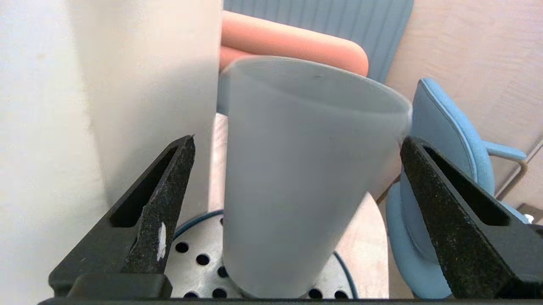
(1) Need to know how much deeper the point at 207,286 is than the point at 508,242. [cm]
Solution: 8.7
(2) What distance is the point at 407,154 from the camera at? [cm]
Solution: 12.3
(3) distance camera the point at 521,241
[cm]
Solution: 7.2
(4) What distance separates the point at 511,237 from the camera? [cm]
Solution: 7.3
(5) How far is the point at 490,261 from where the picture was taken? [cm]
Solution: 7.0
